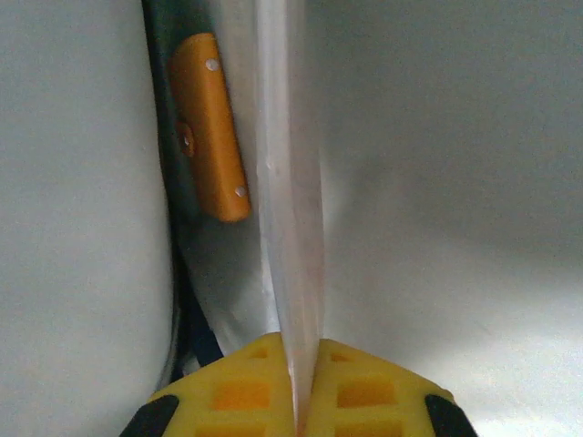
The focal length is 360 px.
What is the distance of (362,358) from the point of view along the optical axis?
77 millimetres

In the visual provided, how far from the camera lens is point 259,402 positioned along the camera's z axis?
0.07 metres

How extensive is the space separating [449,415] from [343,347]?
2.9 centimetres

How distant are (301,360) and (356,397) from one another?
13 mm

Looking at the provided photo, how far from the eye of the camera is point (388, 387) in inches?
2.67

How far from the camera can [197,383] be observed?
6.8 centimetres

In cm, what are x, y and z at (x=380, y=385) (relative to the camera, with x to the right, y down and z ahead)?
(1.7, 3.2, 6.9)

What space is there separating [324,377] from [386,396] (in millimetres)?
12

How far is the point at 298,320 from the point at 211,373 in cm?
2.0

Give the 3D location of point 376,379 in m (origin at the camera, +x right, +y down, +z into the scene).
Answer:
(0.017, 0.031, 0.070)

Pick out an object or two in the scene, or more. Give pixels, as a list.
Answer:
- thin clear plastic sleeve (291, 228)

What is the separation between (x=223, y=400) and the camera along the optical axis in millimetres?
70

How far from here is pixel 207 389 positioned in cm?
6.7

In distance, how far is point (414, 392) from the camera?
64 mm

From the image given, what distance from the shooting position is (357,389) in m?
0.07
